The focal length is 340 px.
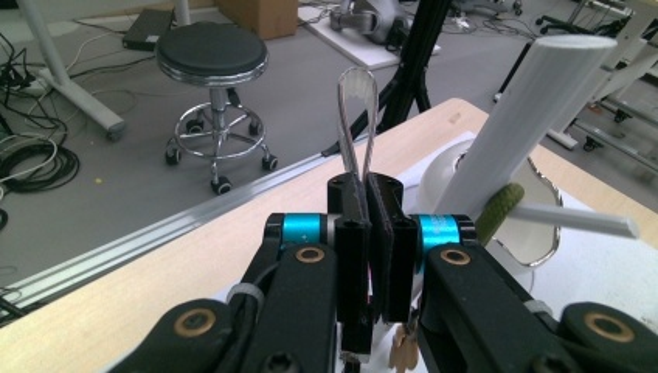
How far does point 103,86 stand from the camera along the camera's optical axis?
4.912 feet

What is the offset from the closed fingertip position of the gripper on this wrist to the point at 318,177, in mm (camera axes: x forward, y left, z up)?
(323, 23, 19)

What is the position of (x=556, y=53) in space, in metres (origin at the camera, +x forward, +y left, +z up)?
(0.099, -0.067, 0.039)

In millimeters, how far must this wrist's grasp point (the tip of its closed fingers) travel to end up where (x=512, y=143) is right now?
61

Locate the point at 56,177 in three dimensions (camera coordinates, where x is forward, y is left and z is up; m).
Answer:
(1.115, 0.910, 0.029)

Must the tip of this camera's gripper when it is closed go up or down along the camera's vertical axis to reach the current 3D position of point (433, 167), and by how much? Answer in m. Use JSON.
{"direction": "up", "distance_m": 0.026}

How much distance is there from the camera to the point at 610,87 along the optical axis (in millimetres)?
1704

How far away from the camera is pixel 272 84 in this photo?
1.745 meters

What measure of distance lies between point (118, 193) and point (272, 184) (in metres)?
0.511

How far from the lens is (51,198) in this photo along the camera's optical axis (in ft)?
3.500

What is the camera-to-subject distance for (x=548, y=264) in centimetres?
37.1

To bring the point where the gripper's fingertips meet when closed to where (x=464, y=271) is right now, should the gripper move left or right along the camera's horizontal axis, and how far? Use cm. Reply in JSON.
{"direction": "right", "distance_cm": 1.7}

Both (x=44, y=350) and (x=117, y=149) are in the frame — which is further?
(x=117, y=149)

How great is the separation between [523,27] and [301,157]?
289.8 centimetres

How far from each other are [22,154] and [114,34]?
3.241 feet

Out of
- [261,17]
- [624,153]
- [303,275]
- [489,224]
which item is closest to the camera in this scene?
[303,275]

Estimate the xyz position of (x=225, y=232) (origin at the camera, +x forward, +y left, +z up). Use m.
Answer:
(0.357, 0.110, -0.048)

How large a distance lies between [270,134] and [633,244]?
1.267 m

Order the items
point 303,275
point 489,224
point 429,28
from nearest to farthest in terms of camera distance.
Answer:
point 303,275 < point 489,224 < point 429,28

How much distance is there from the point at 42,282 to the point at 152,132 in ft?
2.167

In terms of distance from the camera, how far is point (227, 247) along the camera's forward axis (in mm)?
344

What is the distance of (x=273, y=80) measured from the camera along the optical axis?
178.1cm

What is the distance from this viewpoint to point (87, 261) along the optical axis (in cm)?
92.0

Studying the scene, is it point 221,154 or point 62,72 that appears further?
point 62,72

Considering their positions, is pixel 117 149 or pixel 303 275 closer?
pixel 303 275

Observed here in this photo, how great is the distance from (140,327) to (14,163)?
1.251 m

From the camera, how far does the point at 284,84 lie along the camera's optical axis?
5.793 ft
